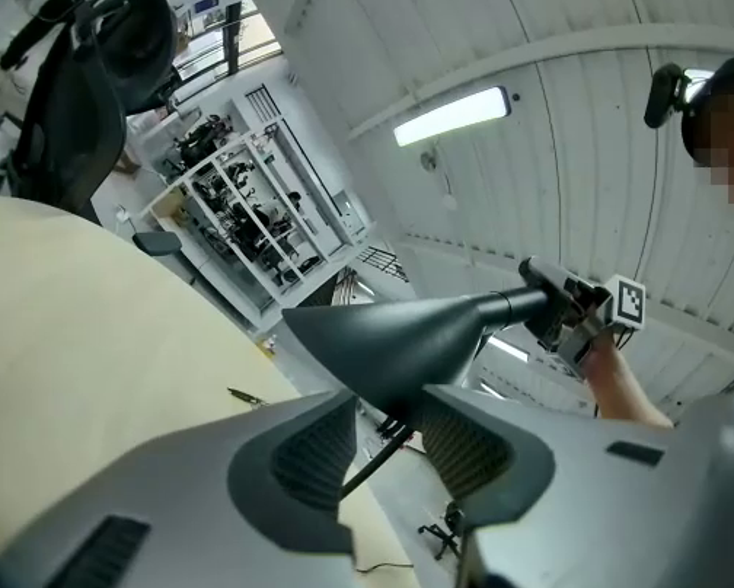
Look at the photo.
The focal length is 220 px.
Measured from the camera, the spot at (338, 134) is 290 cm away.
In this image, the depth of the spot at (328, 101) is roughly 260 cm.
The spot at (206, 195) appears at a camera distance of 211 cm.
Of the pair the spot at (372, 80) and the spot at (423, 233), the one farther out is the spot at (423, 233).
The z-distance from the camera to the spot at (507, 256) is 229 cm.
The spot at (471, 205) lies at roughly 224 cm from the camera.
